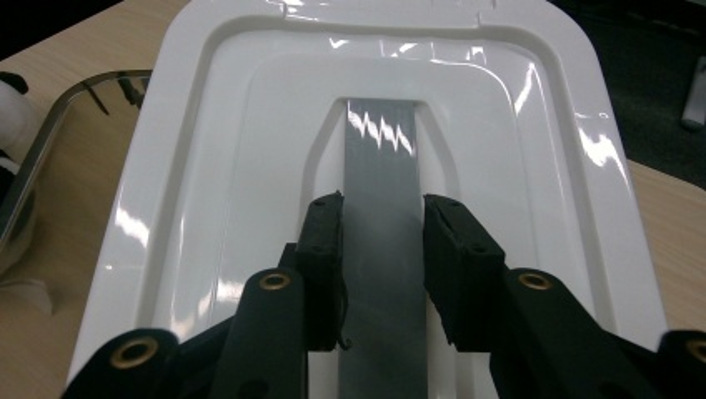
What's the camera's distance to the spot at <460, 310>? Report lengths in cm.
approximately 7.7 cm
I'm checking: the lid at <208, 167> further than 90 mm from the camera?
yes
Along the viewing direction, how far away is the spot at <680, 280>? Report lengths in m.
approximately 0.316 m
